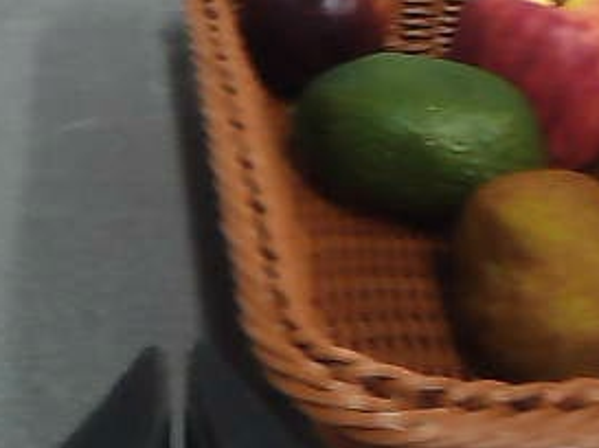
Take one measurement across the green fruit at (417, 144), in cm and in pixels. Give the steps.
True size ≈ 5.7 cm
Edge pixels: (400, 221), (437, 58)
Size in pixels = √((437 − 400)² + (221 − 58)²) = 167 px
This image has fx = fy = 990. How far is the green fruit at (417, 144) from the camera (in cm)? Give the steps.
Depth = focal length × true size / size in pixels = 990 × 5.7 / 167 = 33.8 cm
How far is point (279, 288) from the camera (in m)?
0.234
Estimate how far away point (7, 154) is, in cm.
39.1
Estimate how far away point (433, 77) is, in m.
0.335
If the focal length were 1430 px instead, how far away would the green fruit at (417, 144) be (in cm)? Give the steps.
Depth = focal length × true size / size in pixels = 1430 × 5.7 / 167 = 48.8 cm
